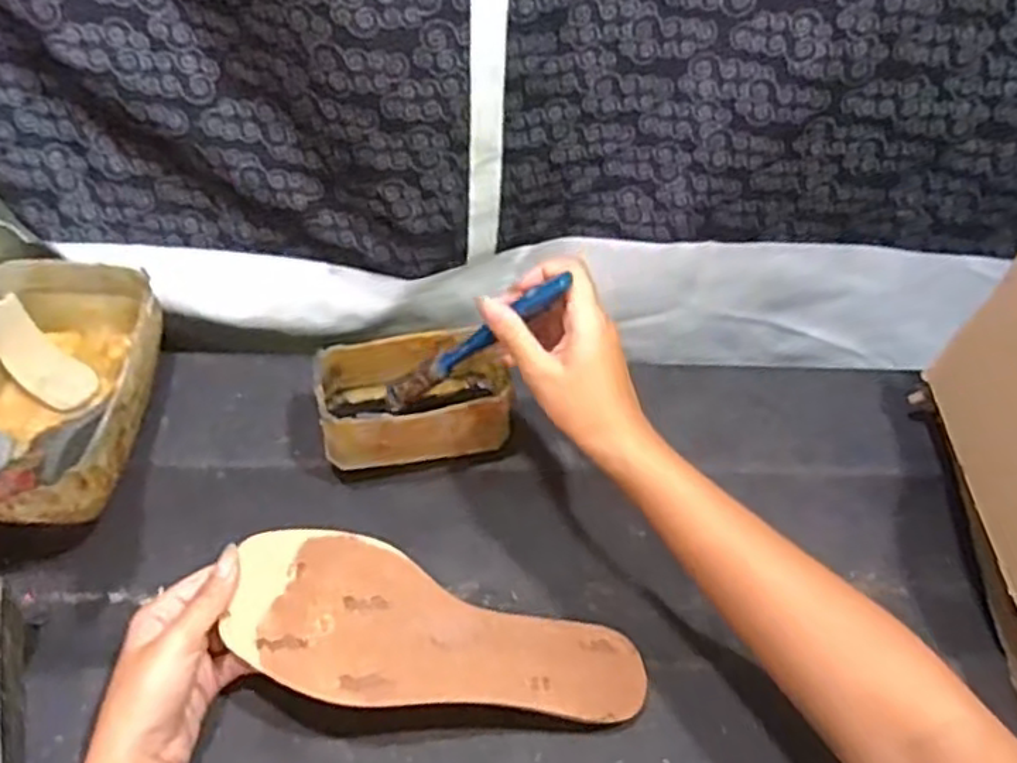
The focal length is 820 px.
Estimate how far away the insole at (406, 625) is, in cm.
45.0
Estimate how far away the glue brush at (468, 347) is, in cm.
51.1
